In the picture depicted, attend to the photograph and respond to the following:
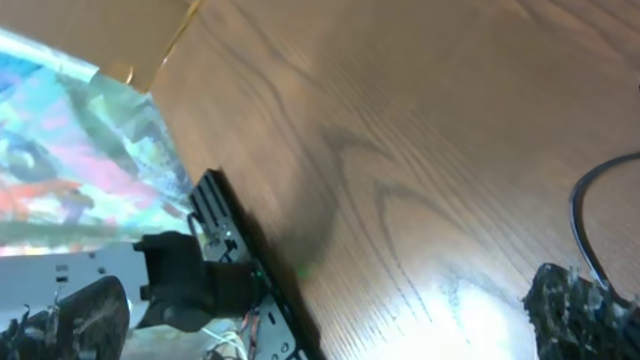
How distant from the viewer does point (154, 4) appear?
2.460 ft

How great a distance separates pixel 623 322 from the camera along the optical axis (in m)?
0.068

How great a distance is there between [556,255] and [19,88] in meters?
0.890

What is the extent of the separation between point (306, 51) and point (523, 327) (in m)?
0.415

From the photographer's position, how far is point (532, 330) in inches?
12.33

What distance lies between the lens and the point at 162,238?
408mm

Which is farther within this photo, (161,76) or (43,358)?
(161,76)

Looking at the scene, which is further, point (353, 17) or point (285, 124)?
point (285, 124)

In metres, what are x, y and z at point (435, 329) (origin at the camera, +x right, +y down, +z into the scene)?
(0.102, 0.133, 0.361)

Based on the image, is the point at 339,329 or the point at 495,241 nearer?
the point at 495,241

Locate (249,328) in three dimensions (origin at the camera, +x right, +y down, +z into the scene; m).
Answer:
(-0.080, 0.168, 0.461)

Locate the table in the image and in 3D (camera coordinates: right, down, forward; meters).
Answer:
(420, 131), at (0.103, -0.050, 0.412)

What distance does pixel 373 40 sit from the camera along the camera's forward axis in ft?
1.565

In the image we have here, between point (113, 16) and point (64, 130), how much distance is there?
273mm

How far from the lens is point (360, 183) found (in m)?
0.445

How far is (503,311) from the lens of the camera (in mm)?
329

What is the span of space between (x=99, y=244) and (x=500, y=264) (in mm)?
1074

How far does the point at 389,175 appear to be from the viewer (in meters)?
0.424
